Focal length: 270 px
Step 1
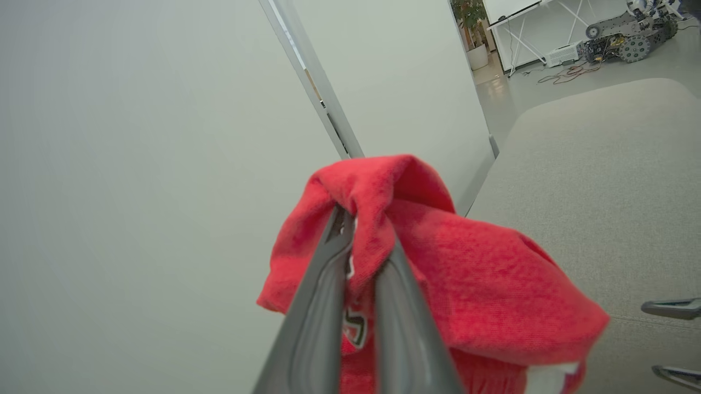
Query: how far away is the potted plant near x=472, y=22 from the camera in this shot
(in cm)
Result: roughly 443.5 cm
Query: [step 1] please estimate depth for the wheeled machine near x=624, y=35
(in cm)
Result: roughly 211.9 cm
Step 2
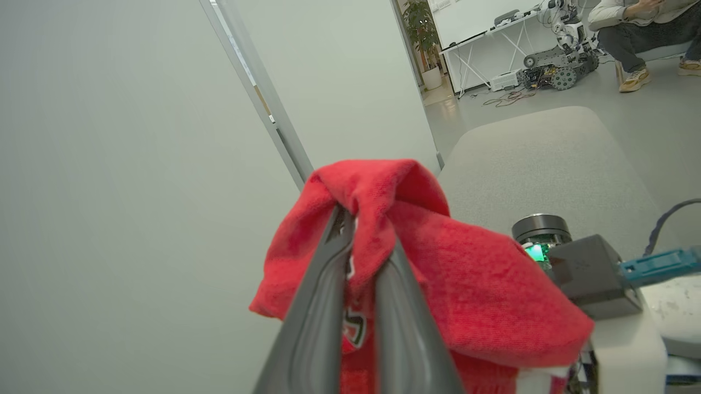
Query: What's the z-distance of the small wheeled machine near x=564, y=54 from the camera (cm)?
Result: roughly 240.2 cm
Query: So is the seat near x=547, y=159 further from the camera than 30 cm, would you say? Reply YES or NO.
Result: YES
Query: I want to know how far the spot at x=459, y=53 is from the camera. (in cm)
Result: roughly 359.0 cm
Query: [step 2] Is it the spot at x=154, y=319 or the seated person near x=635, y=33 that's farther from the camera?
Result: the seated person near x=635, y=33
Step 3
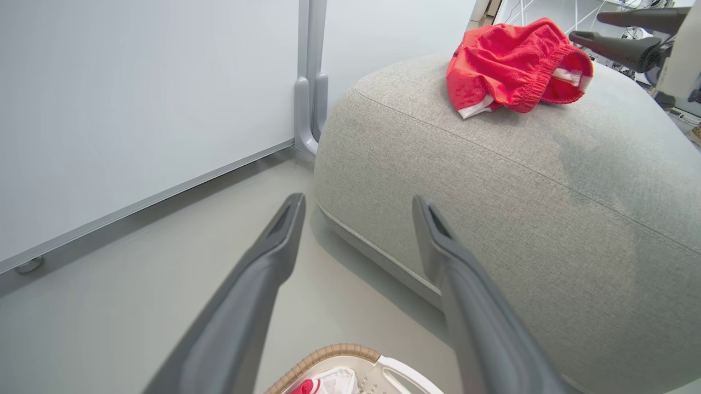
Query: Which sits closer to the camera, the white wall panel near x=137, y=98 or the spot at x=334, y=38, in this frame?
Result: the white wall panel near x=137, y=98
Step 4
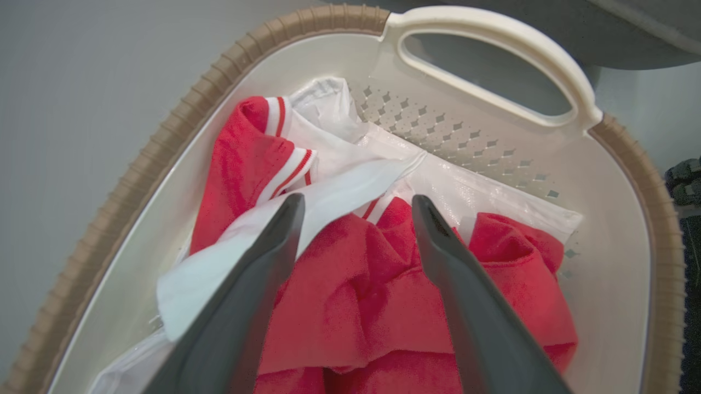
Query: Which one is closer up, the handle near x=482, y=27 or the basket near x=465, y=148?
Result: the handle
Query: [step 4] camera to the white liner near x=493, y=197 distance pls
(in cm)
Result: roughly 18.8 cm
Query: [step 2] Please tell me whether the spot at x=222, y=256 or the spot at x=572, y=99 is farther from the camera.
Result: the spot at x=572, y=99
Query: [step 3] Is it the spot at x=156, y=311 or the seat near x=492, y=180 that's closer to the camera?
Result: the seat near x=492, y=180
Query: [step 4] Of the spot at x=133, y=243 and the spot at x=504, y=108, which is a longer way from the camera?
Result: the spot at x=504, y=108
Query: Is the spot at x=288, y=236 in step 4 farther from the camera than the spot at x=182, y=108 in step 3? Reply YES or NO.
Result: NO
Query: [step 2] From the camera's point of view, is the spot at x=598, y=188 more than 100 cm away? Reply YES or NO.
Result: NO
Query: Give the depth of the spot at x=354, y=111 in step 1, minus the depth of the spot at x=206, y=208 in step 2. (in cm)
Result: 22.0 cm
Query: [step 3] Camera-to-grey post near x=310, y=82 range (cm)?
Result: roughly 66.5 cm
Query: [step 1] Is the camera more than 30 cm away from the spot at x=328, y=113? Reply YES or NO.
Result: YES
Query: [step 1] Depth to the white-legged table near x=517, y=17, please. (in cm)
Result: roughly 312.9 cm
